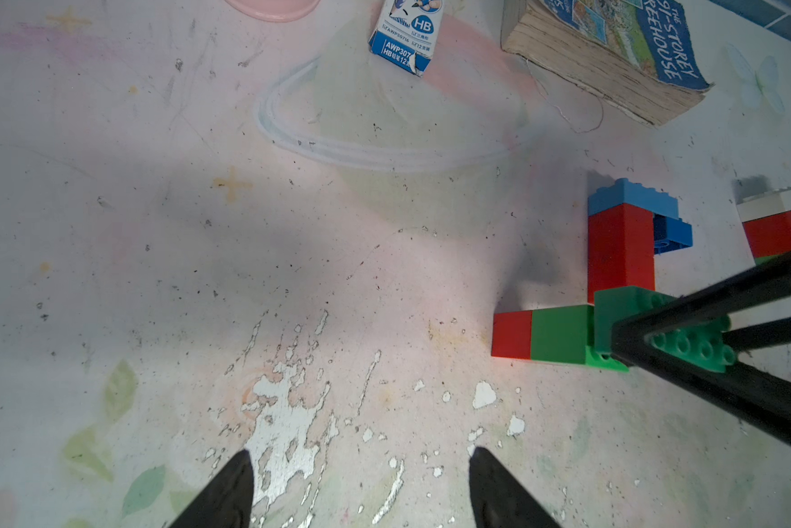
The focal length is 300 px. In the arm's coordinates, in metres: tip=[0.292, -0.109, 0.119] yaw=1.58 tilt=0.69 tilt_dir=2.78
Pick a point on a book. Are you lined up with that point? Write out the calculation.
Book: at (609, 39)
Going straight down, the gripper lands at: (314, 391)
Offset right in the image ≈ 0.250 m
Offset up in the image ≈ 0.277 m
Image right, in the arm's axes = (cos(yaw), sin(yaw)) = (cos(1.58), sin(1.58)) = (-0.009, 1.000)
Image up, in the arm's axes = (-sin(yaw), cos(yaw)) = (-1.000, -0.009)
Move = offset right × image right + offset up × image up = 0.250 × (-0.009, 1.000) + 0.277 × (-1.000, -0.009) = (-0.279, 0.248) m
Target = tip + move = (0.292, -0.109) + (-0.279, 0.248) = (0.013, 0.139) m
Length of the move = √((-0.279)² + 0.248²) = 0.373 m
Lined up (within 0.02 m)? 0.373 ≥ 0.02, so no
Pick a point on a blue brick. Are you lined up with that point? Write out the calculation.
Blue brick: at (630, 193)
Going straight down, the gripper lands at: (314, 391)
Offset right in the image ≈ 0.257 m
Offset up in the image ≈ 0.145 m
Image right, in the arm's axes = (cos(yaw), sin(yaw)) = (cos(1.58), sin(1.58)) = (-0.009, 1.000)
Image up, in the arm's axes = (-sin(yaw), cos(yaw)) = (-1.000, -0.009)
Move = offset right × image right + offset up × image up = 0.257 × (-0.009, 1.000) + 0.145 × (-1.000, -0.009) = (-0.147, 0.256) m
Target = tip + move = (0.292, -0.109) + (-0.147, 0.256) = (0.145, 0.147) m
Length of the move = √((-0.147)² + 0.256²) = 0.295 m
Lined up (within 0.02 m)? 0.295 ≥ 0.02, so no
